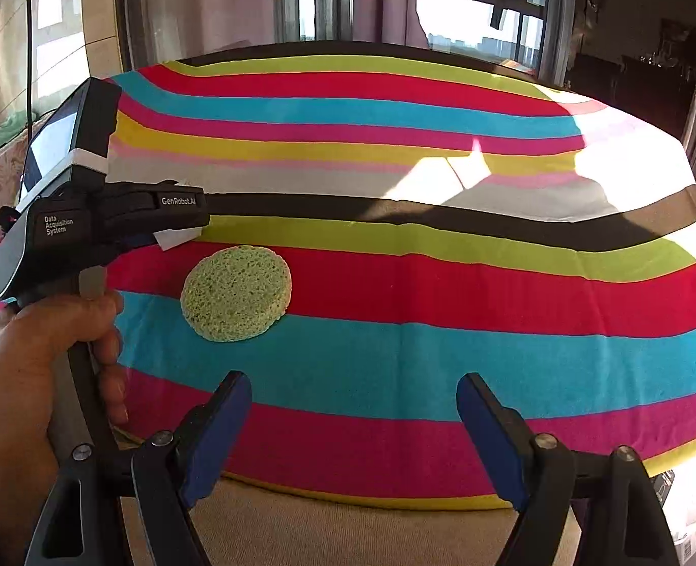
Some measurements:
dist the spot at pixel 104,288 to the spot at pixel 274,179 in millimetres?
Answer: 240 mm.
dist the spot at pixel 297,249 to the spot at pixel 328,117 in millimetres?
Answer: 266 mm.
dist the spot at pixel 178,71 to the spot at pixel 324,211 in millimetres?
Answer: 463 mm.
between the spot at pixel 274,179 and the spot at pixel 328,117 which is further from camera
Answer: The spot at pixel 328,117.
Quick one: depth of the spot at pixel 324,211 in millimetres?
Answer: 287 mm.
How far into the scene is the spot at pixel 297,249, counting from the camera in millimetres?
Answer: 246 mm.
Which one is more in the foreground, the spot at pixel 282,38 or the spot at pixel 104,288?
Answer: The spot at pixel 104,288.
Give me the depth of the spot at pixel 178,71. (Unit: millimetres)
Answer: 426 mm.
